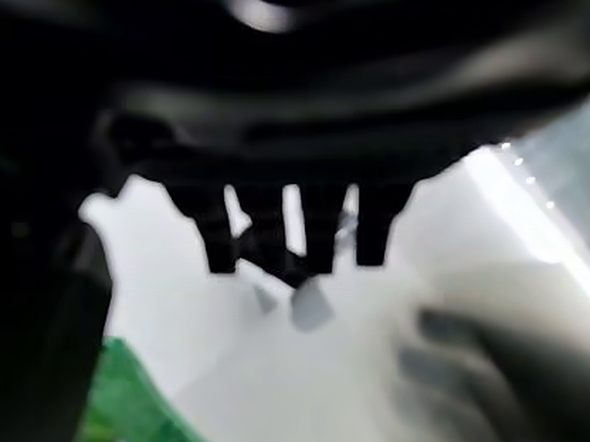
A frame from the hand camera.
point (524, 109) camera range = 60 millimeters
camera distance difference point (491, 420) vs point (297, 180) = 58 millimeters
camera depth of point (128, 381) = 146 millimeters
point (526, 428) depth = 129 millimeters
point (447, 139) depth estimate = 65 millimeters
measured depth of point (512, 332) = 166 millimeters
